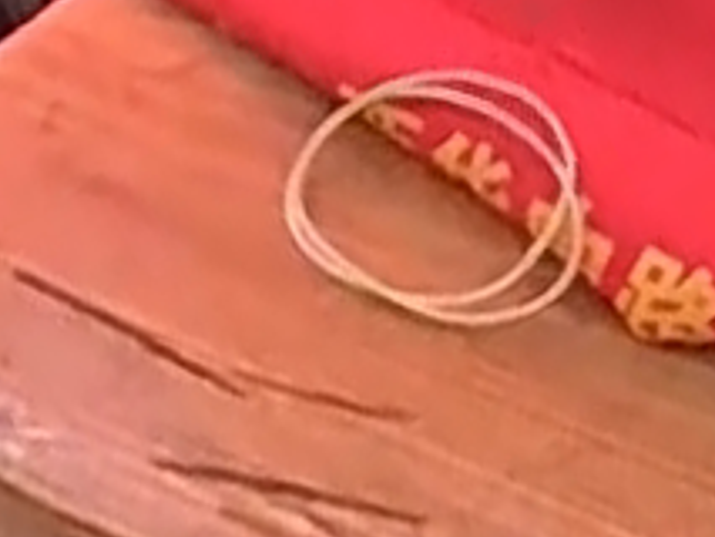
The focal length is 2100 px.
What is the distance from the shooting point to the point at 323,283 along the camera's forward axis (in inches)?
16.97

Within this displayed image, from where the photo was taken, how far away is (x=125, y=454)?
0.397 metres

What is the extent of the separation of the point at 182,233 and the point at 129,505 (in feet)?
0.237

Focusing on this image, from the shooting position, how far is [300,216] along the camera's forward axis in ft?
1.453

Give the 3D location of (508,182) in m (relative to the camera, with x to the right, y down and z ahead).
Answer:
(0.031, -0.018, 0.434)

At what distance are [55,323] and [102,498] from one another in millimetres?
43

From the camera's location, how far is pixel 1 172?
444 millimetres

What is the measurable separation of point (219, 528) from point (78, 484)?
28 millimetres

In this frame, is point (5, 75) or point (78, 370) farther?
point (5, 75)

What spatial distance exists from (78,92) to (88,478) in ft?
0.350

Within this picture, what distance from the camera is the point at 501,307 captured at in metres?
0.424

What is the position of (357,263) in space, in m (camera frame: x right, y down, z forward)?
(0.000, -0.001, 0.436)

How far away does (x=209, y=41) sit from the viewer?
0.481 meters

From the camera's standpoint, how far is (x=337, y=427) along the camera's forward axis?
40.5 cm

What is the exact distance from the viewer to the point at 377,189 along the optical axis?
0.446 m

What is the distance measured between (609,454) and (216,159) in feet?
0.364

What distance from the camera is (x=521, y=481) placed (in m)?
0.395

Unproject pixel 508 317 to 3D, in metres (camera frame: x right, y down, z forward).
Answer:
(0.030, 0.010, 0.423)

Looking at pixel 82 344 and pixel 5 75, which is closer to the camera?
pixel 82 344

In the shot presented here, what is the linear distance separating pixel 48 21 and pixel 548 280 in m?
0.137
